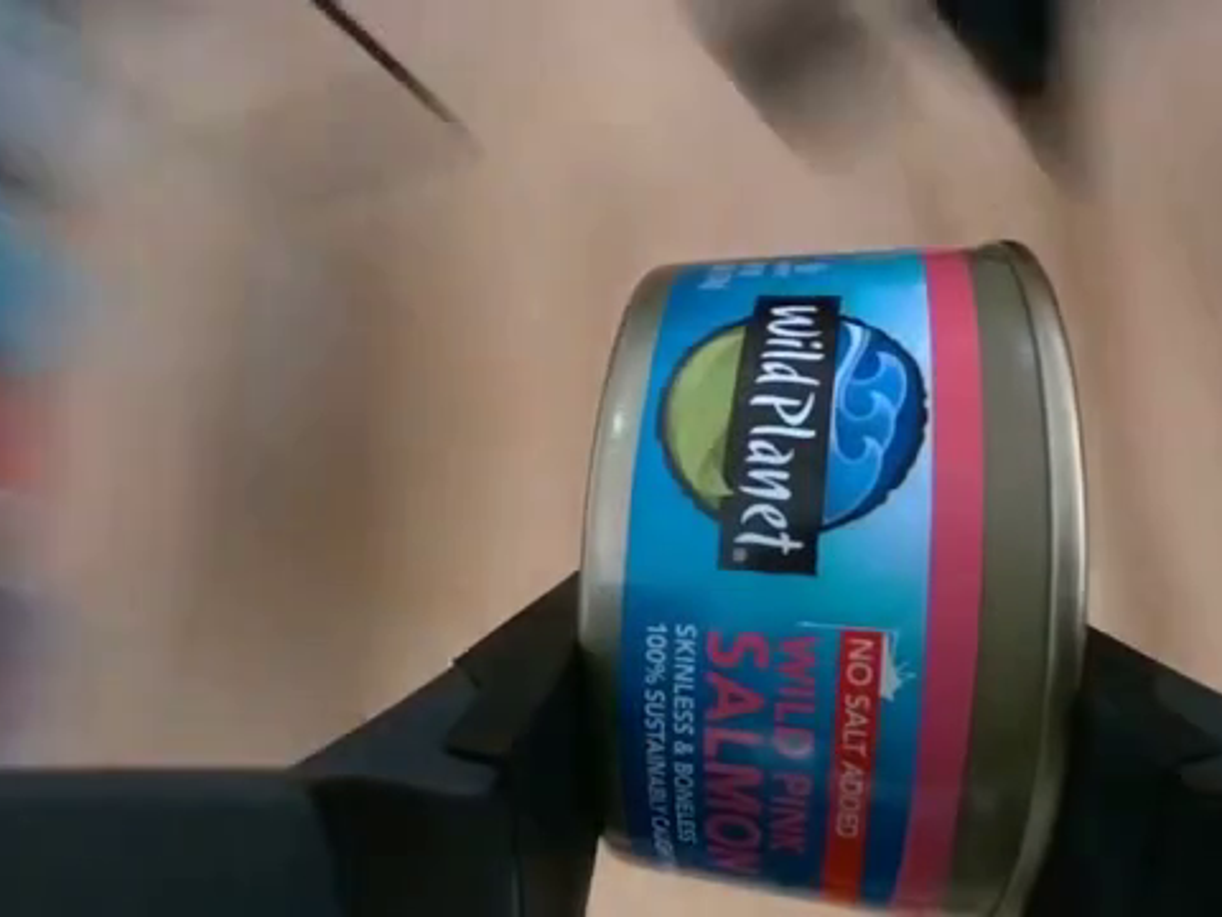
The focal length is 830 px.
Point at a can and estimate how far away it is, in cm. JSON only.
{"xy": [836, 546], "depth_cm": 7.3}
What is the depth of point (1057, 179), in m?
0.329
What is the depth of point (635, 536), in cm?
7.8
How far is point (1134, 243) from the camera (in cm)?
31.4
